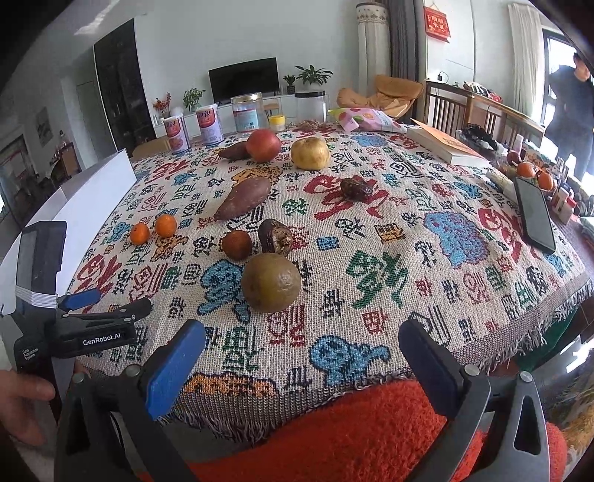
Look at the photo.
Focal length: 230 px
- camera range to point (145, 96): 2005mm.
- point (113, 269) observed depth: 246mm.
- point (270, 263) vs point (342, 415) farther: Point (270, 263).
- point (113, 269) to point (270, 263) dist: 256mm.
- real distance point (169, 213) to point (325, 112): 495mm.
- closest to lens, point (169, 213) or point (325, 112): Point (169, 213).
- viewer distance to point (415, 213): 274mm.
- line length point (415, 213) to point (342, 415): 257mm.
